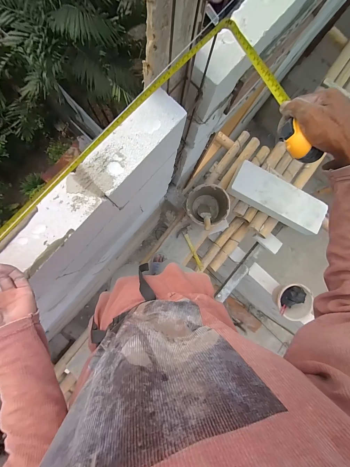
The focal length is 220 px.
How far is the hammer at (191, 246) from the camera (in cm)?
135.1
